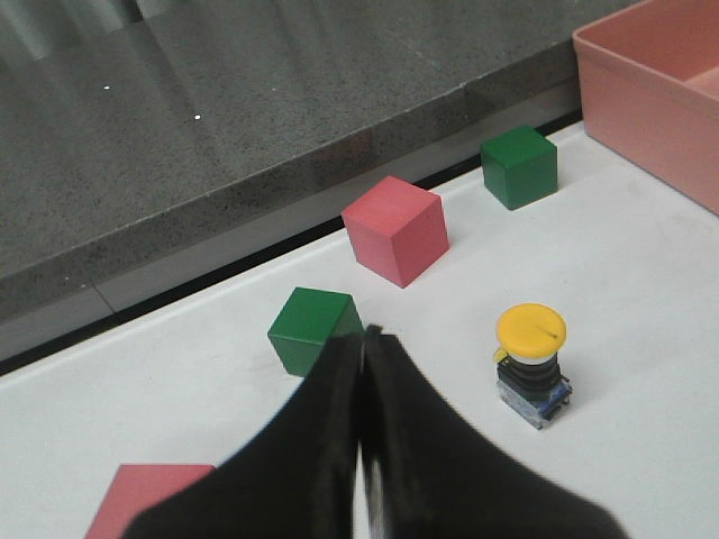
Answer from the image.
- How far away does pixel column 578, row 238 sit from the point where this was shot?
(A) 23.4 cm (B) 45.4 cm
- (B) 45.4 cm
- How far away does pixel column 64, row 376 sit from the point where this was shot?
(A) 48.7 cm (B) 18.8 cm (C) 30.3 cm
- (A) 48.7 cm
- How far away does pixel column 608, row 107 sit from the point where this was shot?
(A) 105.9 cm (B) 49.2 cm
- (B) 49.2 cm
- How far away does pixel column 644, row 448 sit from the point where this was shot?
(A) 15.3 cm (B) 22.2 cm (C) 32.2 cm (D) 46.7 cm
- (C) 32.2 cm
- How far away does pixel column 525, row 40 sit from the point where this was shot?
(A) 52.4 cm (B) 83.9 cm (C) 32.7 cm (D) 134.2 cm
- (A) 52.4 cm
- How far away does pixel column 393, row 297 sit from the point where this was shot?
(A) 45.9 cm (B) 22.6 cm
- (A) 45.9 cm
